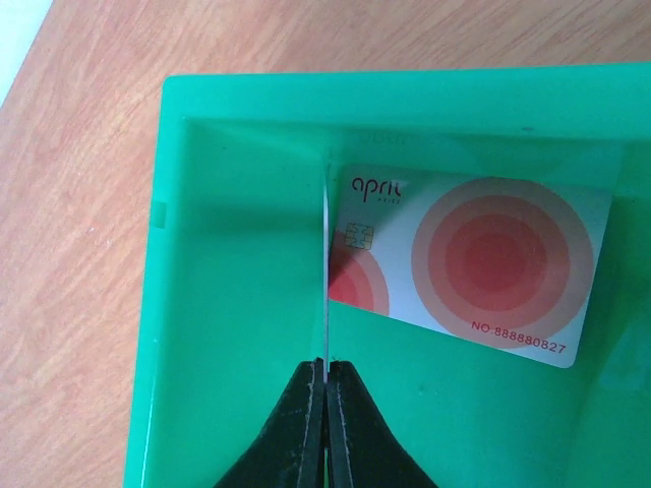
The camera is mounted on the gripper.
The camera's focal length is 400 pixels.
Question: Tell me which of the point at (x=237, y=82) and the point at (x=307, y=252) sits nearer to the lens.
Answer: the point at (x=237, y=82)

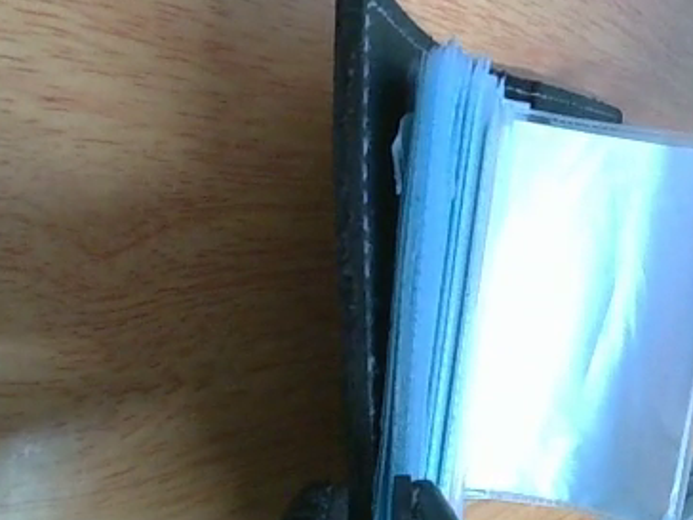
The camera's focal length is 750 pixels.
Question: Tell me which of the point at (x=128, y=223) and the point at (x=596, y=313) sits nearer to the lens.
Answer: the point at (x=128, y=223)

